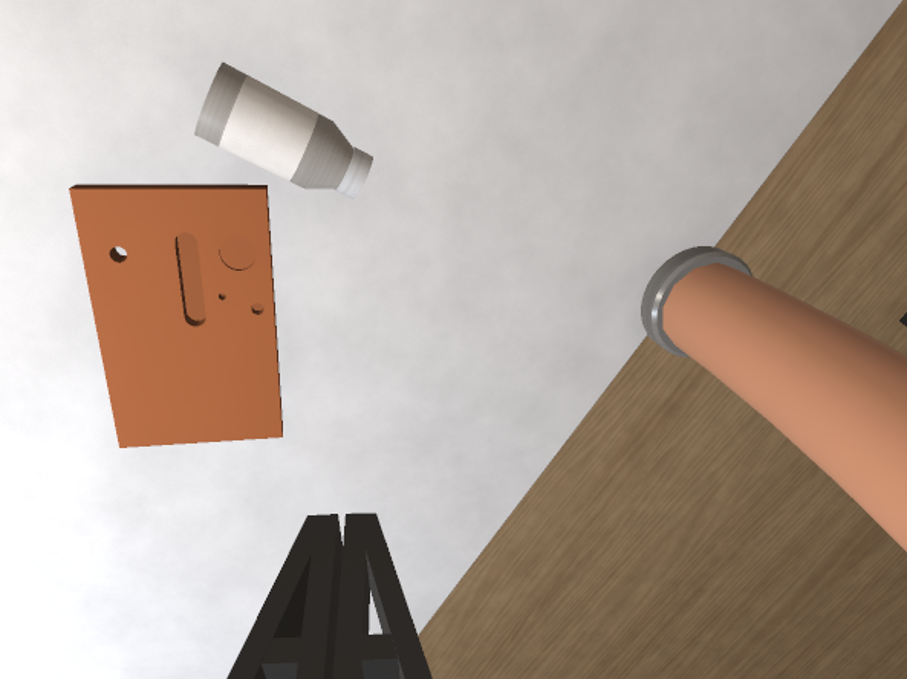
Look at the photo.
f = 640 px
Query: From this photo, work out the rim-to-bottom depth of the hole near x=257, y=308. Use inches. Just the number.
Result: 0.3
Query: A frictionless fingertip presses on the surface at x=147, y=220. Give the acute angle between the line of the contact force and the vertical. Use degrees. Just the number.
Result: 0
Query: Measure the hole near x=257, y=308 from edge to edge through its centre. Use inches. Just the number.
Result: 0.3
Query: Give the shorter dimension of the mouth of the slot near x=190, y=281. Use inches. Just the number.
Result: 0.6
